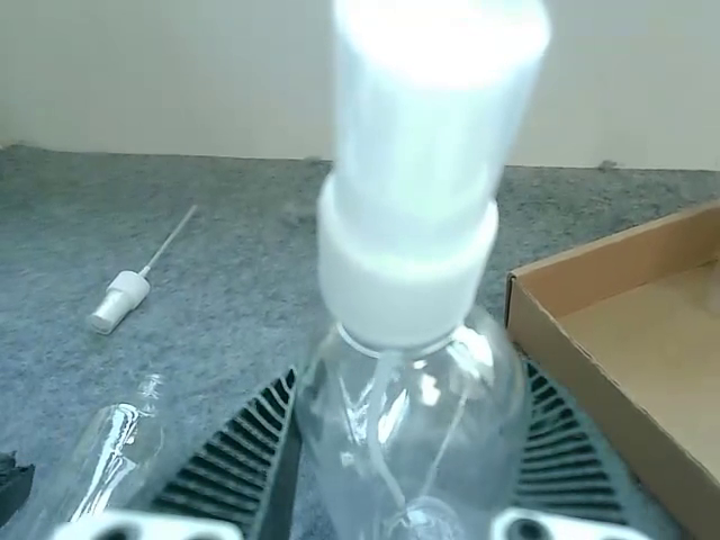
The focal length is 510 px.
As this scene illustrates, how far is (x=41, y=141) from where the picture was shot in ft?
2.118

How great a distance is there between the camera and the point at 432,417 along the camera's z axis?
0.295 ft

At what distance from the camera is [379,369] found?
9.0 cm

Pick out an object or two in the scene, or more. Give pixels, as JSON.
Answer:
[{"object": "clear bottle", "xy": [405, 438]}]

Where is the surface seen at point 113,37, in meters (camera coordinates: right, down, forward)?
(-0.263, -0.236, 0.515)

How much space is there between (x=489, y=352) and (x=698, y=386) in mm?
200

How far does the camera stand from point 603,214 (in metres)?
0.370

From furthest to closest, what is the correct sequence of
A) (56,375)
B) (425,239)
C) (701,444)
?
(56,375)
(701,444)
(425,239)

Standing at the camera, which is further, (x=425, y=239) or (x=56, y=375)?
(x=56, y=375)

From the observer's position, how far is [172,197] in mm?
487

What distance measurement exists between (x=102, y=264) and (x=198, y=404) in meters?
0.193

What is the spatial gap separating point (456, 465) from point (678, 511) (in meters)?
0.149

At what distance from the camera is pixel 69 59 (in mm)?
551

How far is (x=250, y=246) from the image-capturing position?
395 millimetres

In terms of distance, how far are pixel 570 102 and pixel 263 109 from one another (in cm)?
28.3

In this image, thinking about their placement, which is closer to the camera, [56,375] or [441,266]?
[441,266]

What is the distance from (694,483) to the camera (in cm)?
17.5

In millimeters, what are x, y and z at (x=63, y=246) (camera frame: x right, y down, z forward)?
(-264, -20, 435)
